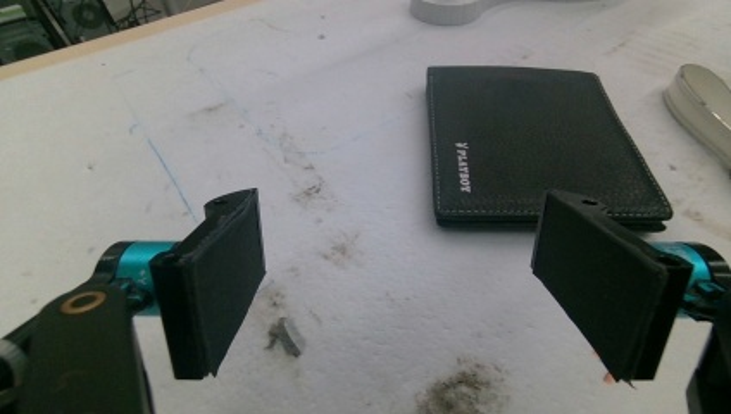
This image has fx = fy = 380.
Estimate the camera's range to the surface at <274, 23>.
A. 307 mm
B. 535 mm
A
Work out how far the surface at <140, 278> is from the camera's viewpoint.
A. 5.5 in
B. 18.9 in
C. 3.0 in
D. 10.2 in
C
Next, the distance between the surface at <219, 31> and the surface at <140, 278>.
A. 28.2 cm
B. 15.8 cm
A
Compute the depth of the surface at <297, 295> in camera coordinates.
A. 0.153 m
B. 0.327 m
A
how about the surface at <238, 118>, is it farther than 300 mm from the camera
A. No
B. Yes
A
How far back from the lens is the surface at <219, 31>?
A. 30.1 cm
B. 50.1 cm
A
